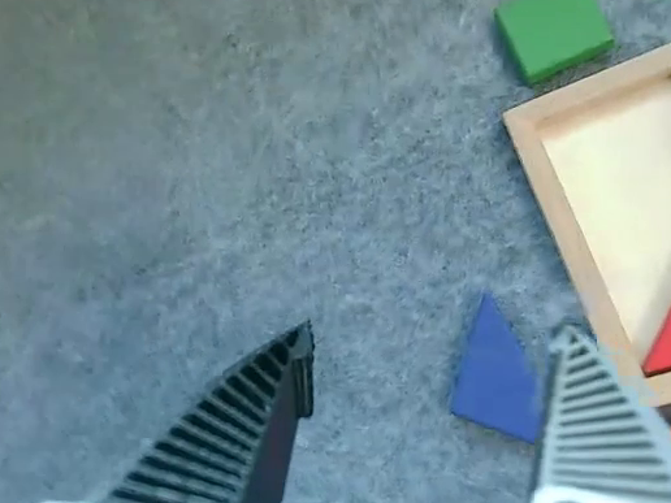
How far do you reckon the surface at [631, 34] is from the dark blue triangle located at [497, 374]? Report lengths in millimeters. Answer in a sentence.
The distance separating the surface at [631, 34] and the dark blue triangle located at [497, 374] is roughly 141 millimeters.

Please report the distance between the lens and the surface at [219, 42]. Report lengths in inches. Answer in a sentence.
The camera sees the surface at [219, 42] at a depth of 11.6 inches.

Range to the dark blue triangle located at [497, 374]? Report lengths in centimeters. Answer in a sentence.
Relative to the camera, the dark blue triangle located at [497, 374] sits at a depth of 20.9 centimeters.

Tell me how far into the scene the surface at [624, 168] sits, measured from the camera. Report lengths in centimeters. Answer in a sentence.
Along the camera's viewing axis, the surface at [624, 168] is 21.4 centimeters out.

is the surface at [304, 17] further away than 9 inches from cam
Yes

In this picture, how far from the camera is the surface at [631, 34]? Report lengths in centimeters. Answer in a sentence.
Measured from the camera, the surface at [631, 34] is 22.6 centimeters away.

